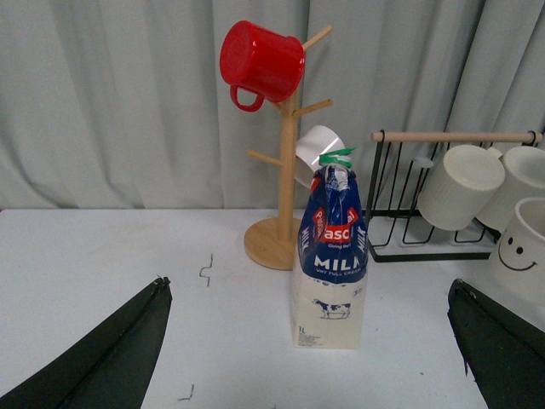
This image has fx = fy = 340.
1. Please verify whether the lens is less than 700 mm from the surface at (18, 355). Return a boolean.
True
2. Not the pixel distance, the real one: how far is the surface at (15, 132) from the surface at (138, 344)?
Somewhere around 587 mm.
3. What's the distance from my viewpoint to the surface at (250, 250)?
About 503 mm.
